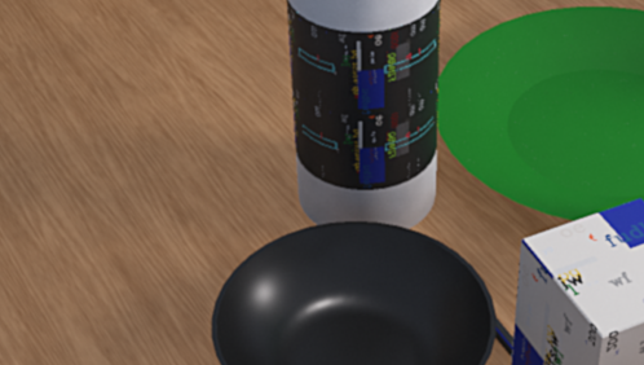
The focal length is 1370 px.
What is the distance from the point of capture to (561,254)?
0.661 meters

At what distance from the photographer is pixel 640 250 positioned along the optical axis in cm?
66.1

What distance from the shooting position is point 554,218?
85.8cm

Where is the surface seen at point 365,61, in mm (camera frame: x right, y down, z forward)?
(24, -67, 761)

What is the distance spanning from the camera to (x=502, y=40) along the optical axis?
3.181 feet

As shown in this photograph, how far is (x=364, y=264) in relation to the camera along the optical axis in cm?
80.7

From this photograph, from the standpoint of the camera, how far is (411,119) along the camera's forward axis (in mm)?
799

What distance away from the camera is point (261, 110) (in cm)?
95.0

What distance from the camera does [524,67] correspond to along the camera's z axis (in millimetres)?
962

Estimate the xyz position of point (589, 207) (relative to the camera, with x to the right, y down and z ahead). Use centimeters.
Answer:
(16.4, 1.6, 84.6)

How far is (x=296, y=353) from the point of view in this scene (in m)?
0.775
